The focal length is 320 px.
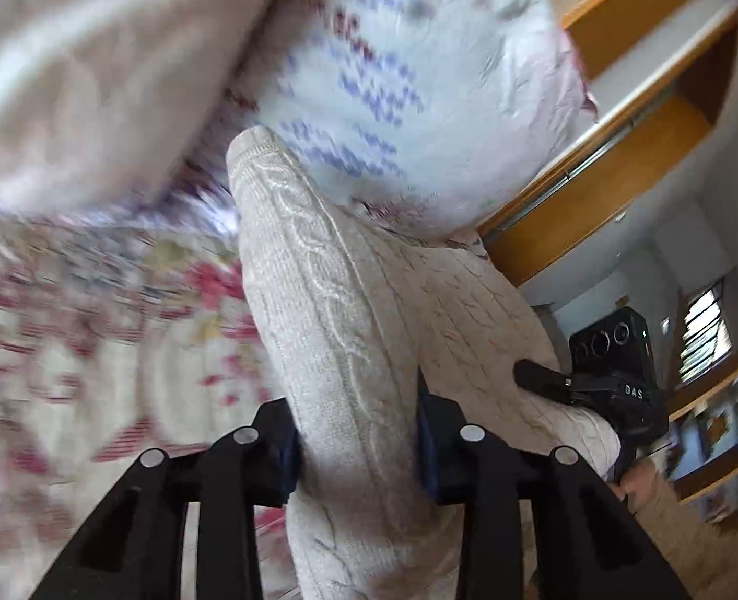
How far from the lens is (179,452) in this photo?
129 mm

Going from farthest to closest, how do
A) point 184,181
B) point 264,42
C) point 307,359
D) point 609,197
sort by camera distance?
point 609,197, point 184,181, point 264,42, point 307,359

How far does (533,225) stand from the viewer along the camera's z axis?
1.687 metres

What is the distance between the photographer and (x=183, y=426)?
0.137 m

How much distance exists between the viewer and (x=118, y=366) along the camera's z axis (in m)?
0.126

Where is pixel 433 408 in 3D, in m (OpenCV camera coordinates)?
(0.019, 0.032, 0.091)

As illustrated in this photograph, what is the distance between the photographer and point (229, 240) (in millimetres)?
213

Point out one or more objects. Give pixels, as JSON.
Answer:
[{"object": "wooden wardrobe", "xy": [638, 127]}, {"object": "floral bedspread", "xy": [74, 331]}, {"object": "folded cream cable-knit sweater", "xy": [340, 331]}]

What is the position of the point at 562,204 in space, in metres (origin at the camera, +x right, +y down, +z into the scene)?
(1.135, -0.556, 1.574)

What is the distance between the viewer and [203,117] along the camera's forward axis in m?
0.153

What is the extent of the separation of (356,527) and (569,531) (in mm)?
57

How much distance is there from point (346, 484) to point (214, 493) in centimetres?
3.7

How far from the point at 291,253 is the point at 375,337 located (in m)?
0.038

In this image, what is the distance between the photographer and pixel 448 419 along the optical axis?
8.6 cm

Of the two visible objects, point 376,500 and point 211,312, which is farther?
point 211,312

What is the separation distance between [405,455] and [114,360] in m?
0.147

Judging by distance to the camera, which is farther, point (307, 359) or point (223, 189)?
point (223, 189)

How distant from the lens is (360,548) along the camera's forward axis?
0.072m
